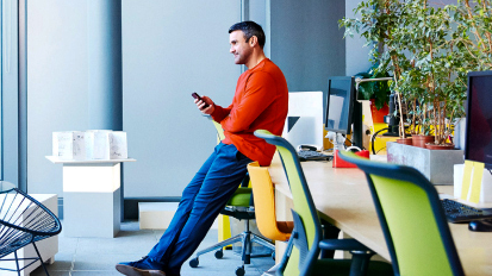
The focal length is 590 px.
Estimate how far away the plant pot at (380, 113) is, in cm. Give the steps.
Opposite edges: (373, 99), (373, 123)
True size ≈ 24.4 cm
Size in pixels = 123 - 99 = 24 px
Depth = focal length × true size / size in pixels = 590 × 24.4 / 24 = 599.8 cm
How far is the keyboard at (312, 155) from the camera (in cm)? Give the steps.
Opposite edges: (297, 155), (332, 155)
True size ≈ 24.7 cm
Size in pixels = 332 - 297 = 35 px
Depth = focal length × true size / size in pixels = 590 × 24.7 / 35 = 416.4 cm
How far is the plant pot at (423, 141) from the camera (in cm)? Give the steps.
Opposite edges: (412, 139), (434, 141)
True size ≈ 11.5 cm
Size in pixels = √((434 - 412)² + (141 - 139)²) = 22 px
Depth = focal length × true size / size in pixels = 590 × 11.5 / 22 = 308.4 cm
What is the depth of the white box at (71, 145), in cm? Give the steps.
Opposite edges: (52, 145), (85, 145)
True size ≈ 29.9 cm
Size in pixels = 85 - 52 = 33 px
Depth = focal length × true size / size in pixels = 590 × 29.9 / 33 = 534.6 cm
